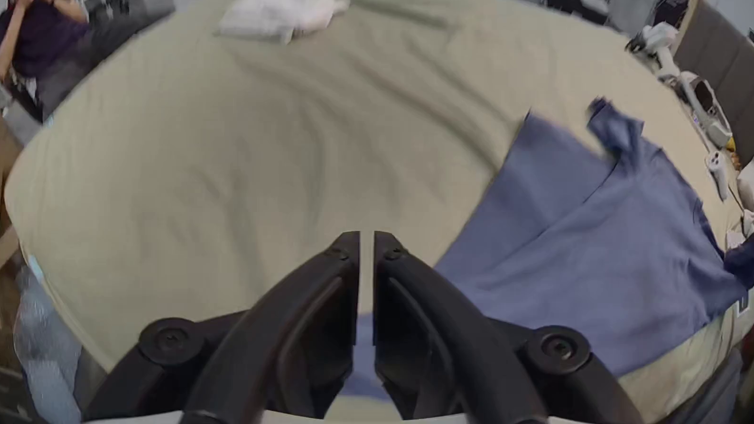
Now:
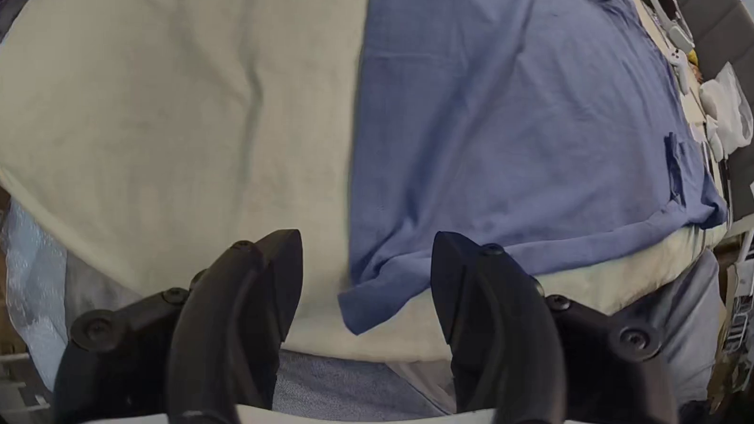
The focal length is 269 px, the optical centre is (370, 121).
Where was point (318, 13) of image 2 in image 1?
hidden
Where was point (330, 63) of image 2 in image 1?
hidden
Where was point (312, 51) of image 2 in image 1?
hidden
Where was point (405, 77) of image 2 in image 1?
hidden
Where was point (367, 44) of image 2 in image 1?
hidden
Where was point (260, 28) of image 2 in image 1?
hidden
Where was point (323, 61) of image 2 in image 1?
hidden
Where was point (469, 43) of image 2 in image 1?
[525, 259]
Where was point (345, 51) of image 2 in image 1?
hidden
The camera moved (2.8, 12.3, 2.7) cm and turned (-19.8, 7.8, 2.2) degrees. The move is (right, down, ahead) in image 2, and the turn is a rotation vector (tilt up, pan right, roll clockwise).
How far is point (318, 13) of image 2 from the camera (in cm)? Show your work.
Match in image 1: hidden, so can't triangulate
Estimated depth ≈ 23.3 cm
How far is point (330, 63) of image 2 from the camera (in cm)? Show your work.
Match in image 1: hidden, so can't triangulate
Estimated depth ≈ 21.0 cm
